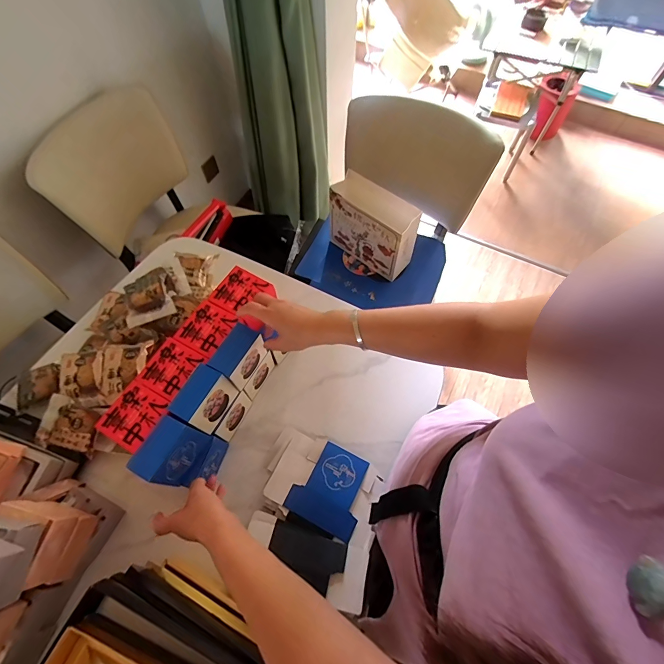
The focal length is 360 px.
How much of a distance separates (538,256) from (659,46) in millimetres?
1002

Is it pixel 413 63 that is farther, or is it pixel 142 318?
pixel 413 63

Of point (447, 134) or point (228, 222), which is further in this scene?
point (228, 222)

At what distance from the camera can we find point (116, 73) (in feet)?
3.995

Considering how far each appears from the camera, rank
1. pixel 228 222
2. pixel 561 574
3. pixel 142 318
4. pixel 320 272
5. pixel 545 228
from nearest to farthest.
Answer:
1. pixel 561 574
2. pixel 142 318
3. pixel 320 272
4. pixel 228 222
5. pixel 545 228

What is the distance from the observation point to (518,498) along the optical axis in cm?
25.6

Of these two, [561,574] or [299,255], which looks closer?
[561,574]

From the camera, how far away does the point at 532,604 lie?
21.8 cm

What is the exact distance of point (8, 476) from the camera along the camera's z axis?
545 mm

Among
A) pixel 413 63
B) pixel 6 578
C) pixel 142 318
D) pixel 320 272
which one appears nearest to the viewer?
pixel 6 578

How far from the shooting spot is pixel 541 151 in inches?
76.57

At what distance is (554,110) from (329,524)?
207.7 centimetres

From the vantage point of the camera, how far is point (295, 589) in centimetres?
39.3

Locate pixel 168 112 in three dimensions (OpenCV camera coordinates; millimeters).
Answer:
(-633, -847, 1387)

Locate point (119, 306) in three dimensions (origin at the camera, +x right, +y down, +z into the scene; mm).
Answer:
(-456, -54, 772)

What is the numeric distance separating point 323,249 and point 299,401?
627 mm

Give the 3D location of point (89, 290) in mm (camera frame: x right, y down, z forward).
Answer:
(-874, -148, 1294)

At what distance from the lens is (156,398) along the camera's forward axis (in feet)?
1.837

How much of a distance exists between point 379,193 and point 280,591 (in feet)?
3.070

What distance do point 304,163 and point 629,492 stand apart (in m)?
1.513

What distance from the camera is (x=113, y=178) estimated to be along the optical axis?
1018mm

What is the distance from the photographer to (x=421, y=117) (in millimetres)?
982

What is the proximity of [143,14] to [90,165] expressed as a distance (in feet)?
2.058
